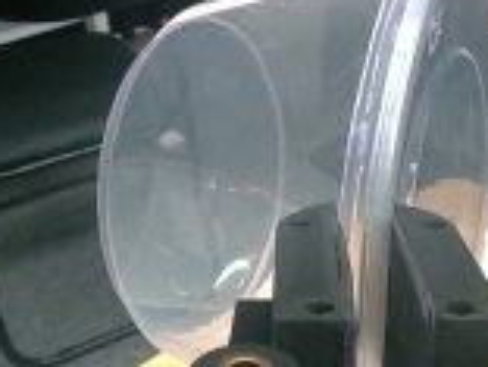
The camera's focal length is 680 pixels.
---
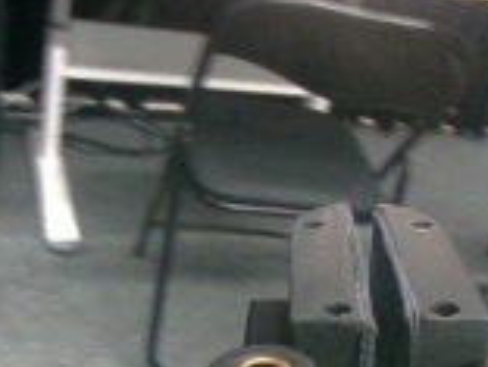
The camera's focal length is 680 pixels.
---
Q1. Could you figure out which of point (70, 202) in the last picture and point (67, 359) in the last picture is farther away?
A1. Point (70, 202) in the last picture.

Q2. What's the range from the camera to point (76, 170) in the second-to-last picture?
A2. 166 cm.

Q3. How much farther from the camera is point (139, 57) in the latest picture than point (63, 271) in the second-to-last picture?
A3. 36 cm.

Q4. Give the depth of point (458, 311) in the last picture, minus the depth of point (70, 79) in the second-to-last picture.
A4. -117 cm.

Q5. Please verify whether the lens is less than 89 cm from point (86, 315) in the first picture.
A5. No.

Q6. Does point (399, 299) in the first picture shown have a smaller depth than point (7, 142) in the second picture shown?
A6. Yes.

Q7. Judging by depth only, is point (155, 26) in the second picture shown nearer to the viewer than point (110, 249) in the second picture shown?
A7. No.

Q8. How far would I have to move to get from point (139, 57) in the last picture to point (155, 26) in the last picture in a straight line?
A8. 14 cm.

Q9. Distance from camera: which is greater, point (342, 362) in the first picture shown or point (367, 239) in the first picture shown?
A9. Point (367, 239) in the first picture shown.

